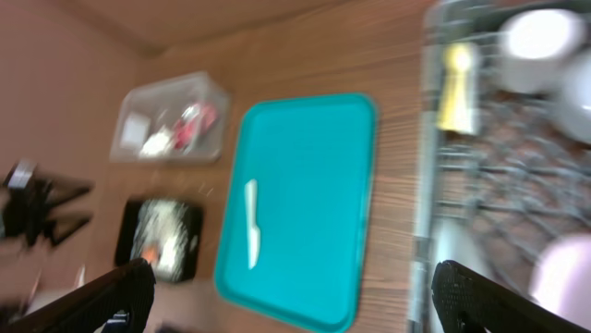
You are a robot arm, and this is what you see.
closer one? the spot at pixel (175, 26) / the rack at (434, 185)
The rack at (434, 185) is closer to the camera.

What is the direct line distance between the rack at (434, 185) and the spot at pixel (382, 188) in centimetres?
~11.6 centimeters

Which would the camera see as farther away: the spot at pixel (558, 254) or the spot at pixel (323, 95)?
I'd go with the spot at pixel (323, 95).

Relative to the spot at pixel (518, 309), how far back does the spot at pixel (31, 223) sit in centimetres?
About 40.8 centimeters.

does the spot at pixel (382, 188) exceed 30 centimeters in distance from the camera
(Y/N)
Y

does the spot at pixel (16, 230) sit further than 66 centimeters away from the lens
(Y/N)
N

